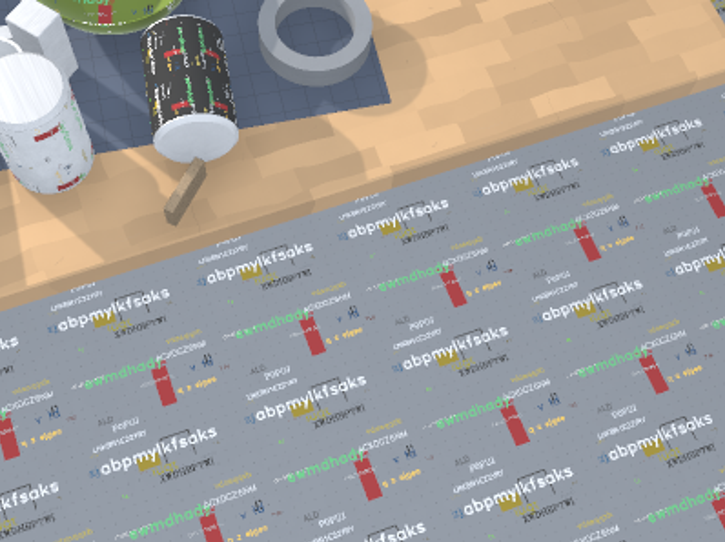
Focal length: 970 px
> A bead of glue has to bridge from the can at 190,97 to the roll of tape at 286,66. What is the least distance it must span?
3.7 centimeters
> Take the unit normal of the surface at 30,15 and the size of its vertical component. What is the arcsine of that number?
90°
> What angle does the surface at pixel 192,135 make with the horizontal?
90°
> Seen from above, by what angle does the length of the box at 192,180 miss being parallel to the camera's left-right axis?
65°
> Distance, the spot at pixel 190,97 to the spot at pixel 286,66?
11.9 centimeters
